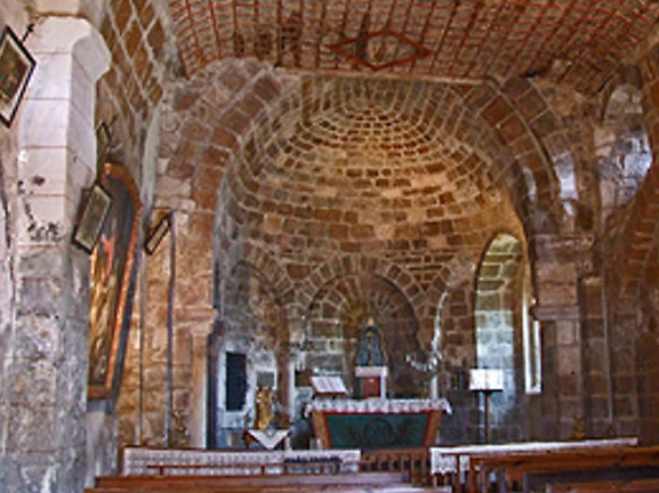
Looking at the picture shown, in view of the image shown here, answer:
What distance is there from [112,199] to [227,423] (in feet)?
20.0

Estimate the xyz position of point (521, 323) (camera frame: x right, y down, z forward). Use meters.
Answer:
(2.73, 1.10, 12.57)

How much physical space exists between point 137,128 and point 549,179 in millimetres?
4351

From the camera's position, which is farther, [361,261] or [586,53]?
[361,261]

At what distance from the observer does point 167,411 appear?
348 inches

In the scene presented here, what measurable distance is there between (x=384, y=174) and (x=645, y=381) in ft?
17.5

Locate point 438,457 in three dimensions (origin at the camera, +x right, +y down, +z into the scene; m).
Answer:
(0.96, 1.85, 7.88)

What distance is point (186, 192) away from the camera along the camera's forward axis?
909 cm

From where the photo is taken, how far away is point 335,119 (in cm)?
1212

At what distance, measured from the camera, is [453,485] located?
7.53 meters

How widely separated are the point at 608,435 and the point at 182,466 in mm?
4171

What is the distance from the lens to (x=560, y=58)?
28.1ft

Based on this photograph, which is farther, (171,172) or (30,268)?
(171,172)

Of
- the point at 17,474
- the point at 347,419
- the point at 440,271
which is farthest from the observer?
the point at 440,271

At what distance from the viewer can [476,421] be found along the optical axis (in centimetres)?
1230

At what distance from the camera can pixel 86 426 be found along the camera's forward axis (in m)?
5.61

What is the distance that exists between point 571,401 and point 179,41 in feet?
17.4

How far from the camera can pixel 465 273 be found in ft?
41.2

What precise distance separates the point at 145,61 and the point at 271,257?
5.30 meters

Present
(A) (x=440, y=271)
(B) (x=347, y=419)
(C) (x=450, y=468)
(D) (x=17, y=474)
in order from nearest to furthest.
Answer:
(D) (x=17, y=474) → (C) (x=450, y=468) → (B) (x=347, y=419) → (A) (x=440, y=271)

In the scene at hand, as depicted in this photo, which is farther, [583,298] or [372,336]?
[372,336]

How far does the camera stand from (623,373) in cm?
883

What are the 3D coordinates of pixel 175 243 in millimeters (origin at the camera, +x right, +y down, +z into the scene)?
(-1539, -34, 9214)
